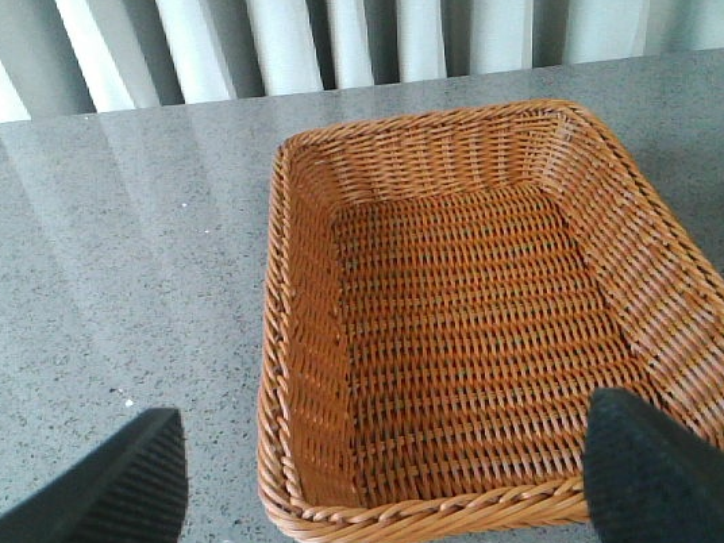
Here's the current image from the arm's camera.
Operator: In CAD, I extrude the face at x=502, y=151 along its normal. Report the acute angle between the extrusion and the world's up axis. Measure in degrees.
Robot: About 72 deg.
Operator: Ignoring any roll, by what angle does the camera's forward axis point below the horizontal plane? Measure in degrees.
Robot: About 40 deg.
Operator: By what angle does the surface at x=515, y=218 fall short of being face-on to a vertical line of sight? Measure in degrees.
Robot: About 1 deg.
